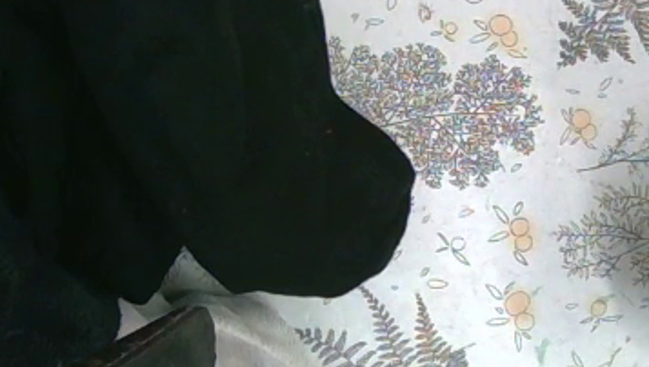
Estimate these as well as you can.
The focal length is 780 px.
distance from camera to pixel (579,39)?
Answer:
36.8 centimeters
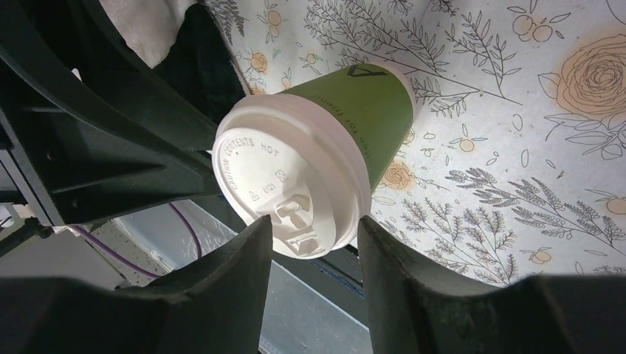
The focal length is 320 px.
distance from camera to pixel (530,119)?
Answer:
18.5 centimeters
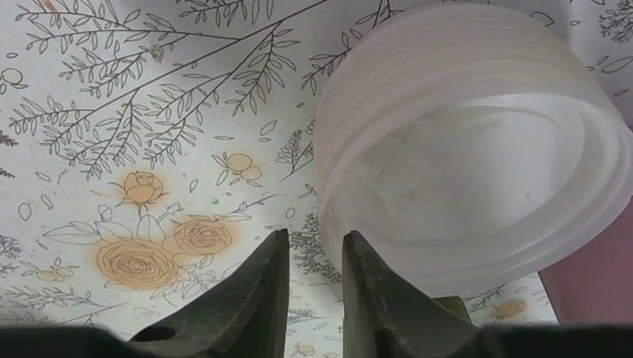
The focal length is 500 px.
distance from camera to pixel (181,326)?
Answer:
7.8 centimeters
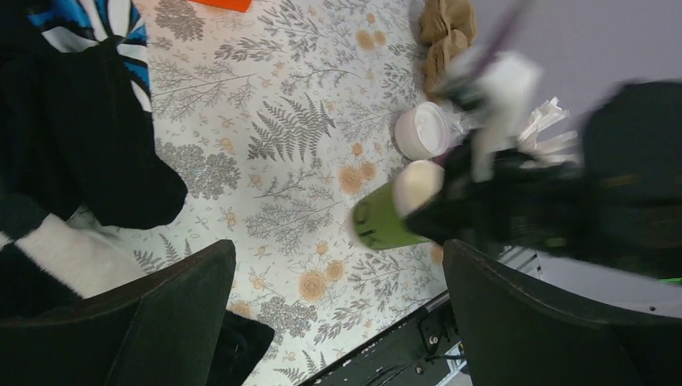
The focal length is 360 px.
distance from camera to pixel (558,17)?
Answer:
67.7 centimeters
